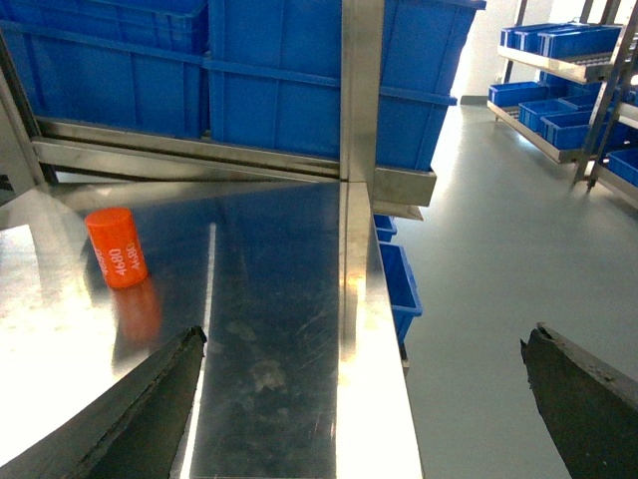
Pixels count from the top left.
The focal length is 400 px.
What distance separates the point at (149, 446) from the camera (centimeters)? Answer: About 7.9 centimeters
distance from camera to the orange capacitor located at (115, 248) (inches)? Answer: About 17.4 inches
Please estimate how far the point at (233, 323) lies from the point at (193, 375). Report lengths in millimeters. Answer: About 329 millimeters
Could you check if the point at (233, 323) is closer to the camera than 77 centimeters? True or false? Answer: True
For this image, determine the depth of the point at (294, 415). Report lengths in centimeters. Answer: About 32.2 centimeters
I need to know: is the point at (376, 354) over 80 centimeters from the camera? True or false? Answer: False
